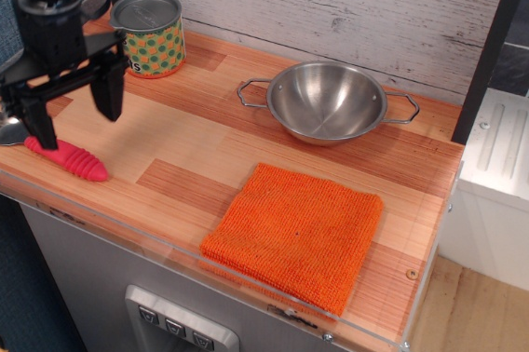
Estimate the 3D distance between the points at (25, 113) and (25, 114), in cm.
0.1
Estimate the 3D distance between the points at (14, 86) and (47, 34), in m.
0.046
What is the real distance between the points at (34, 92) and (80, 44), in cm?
4.7
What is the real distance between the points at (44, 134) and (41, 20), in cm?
8.6
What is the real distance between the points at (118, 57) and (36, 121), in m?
0.079
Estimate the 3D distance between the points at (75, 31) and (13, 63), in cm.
5.0
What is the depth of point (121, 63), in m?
0.420
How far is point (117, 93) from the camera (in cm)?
43.1
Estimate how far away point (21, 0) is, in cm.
36.2
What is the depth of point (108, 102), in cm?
43.7
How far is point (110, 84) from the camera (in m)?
0.421
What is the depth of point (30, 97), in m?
0.384
